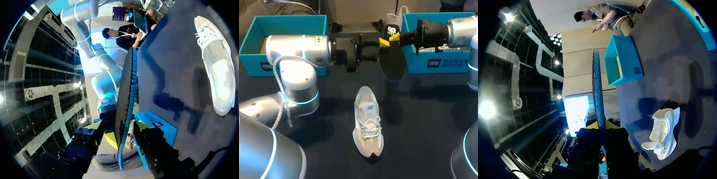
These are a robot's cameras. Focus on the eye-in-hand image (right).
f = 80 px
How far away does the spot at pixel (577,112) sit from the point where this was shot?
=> about 1.82m
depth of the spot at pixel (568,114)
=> about 1.78m
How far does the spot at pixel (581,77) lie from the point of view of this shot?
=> about 2.23m
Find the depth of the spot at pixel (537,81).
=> about 3.38m
